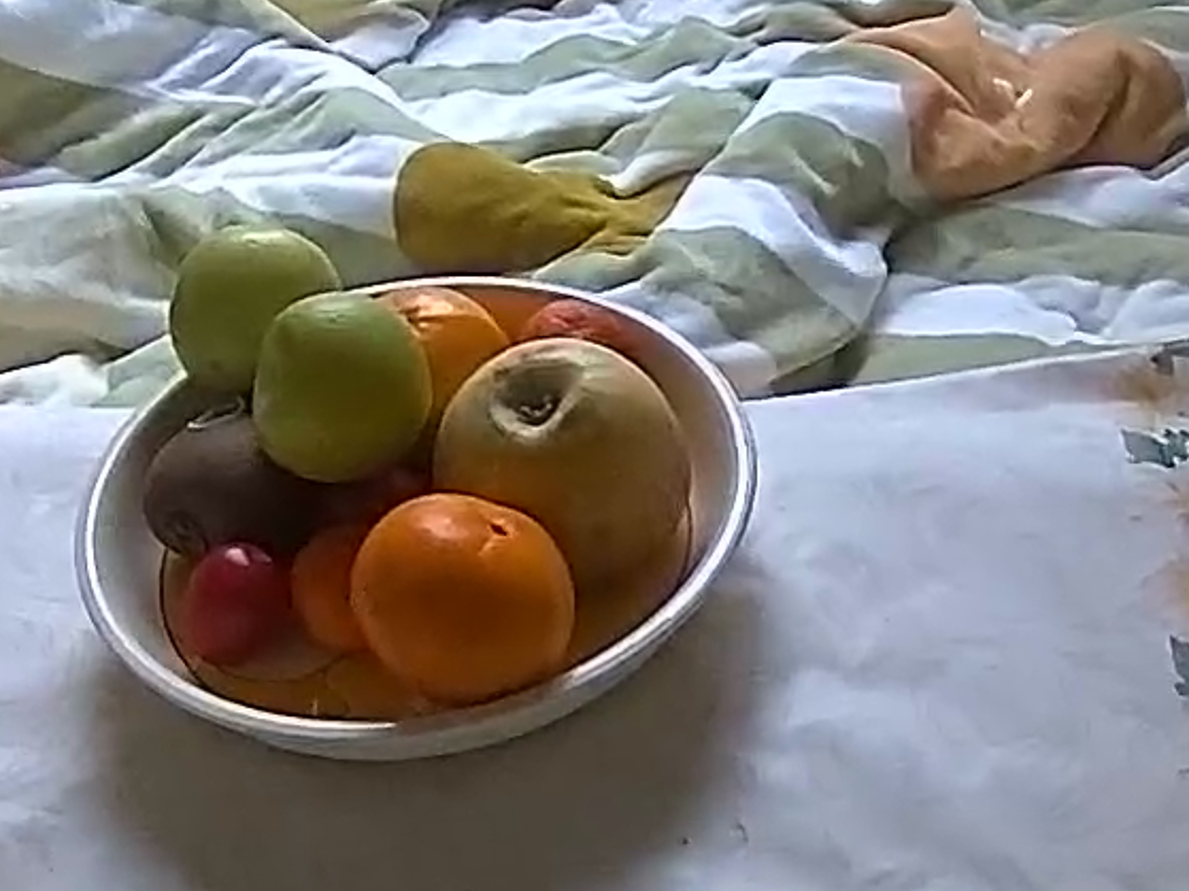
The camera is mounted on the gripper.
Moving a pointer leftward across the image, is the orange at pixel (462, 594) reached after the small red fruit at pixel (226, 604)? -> no
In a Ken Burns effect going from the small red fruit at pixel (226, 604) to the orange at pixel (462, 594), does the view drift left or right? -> right
